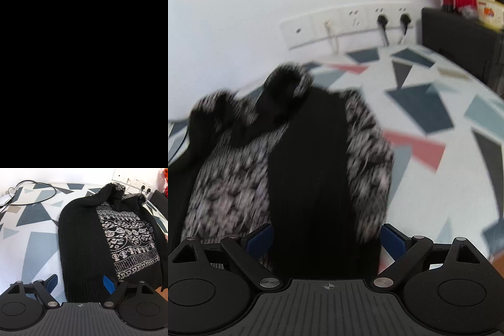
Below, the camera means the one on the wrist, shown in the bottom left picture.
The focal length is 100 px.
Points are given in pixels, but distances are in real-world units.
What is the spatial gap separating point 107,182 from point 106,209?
0.337 m

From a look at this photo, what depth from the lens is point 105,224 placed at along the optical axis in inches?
10.59

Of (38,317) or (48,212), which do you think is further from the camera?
(48,212)

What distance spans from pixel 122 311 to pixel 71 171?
1.957 ft

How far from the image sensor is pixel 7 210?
0.257m

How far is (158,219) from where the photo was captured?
0.437 metres

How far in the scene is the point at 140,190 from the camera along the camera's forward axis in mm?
540

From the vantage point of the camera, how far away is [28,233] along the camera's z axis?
0.213 meters

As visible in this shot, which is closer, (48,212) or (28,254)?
(28,254)

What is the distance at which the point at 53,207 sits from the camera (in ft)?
0.938

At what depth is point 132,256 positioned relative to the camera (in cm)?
22.5

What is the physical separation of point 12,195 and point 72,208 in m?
0.386

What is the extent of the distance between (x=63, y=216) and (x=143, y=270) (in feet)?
0.825

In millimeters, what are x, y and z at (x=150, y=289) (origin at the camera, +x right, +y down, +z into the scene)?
(64, 36, 71)

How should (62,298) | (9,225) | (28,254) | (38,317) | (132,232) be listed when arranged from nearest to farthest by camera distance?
(38,317)
(62,298)
(28,254)
(9,225)
(132,232)

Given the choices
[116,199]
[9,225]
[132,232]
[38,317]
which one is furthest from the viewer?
[116,199]

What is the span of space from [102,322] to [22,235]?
0.819 ft

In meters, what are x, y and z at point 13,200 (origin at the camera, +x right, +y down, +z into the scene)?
(-0.307, -0.230, 0.293)

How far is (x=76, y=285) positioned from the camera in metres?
0.165

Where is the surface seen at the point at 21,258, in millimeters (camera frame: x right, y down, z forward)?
(-134, 15, 176)

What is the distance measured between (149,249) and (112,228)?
137mm

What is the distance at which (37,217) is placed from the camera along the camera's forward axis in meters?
0.250

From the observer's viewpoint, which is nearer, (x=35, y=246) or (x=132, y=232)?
(x=35, y=246)
